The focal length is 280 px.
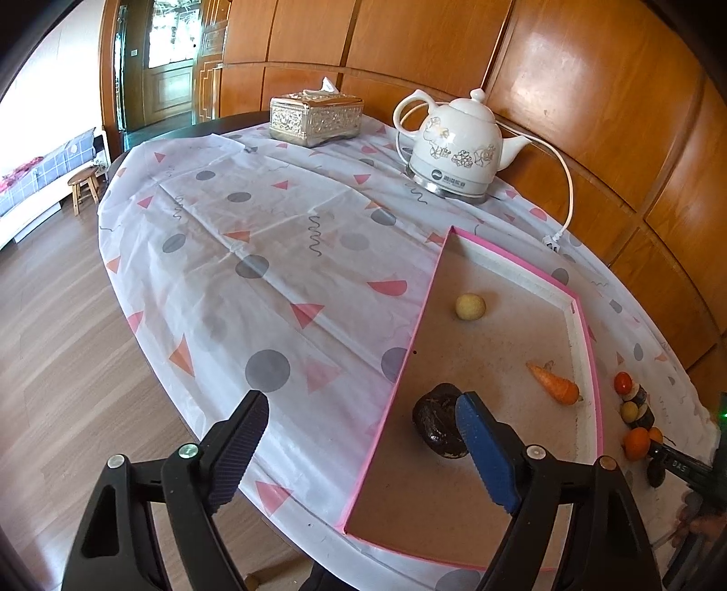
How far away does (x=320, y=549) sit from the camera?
129 millimetres

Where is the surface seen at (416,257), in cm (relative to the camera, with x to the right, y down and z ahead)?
(5.8, -6.2, 28.7)

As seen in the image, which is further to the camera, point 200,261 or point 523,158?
point 523,158

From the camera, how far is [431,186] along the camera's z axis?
414 mm

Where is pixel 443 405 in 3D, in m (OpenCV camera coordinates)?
(0.048, 0.052, 0.153)

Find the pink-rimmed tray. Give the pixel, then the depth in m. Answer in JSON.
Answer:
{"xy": [485, 363], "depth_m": 0.214}

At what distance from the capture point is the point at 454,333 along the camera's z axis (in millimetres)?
227

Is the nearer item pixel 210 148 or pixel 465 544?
pixel 465 544

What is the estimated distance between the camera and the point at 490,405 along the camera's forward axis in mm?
190

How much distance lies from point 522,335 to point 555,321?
0.237 ft

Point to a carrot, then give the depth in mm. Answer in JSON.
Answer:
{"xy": [557, 384], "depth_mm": 197}

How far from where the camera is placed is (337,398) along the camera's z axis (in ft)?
0.577

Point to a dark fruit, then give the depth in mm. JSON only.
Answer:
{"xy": [436, 428], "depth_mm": 140}

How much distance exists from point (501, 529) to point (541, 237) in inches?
18.42

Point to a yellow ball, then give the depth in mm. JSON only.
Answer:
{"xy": [470, 307], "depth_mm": 224}

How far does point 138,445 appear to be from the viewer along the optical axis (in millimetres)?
508

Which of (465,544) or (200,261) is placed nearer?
(465,544)

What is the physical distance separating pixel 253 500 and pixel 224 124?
0.768m

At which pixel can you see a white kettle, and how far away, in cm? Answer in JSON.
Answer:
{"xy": [455, 146], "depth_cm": 34.9}

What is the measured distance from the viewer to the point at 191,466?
2.37 inches

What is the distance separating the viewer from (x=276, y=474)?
152 mm

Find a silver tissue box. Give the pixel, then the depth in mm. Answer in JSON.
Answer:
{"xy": [316, 118], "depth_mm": 417}

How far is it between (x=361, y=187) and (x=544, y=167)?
1.193ft
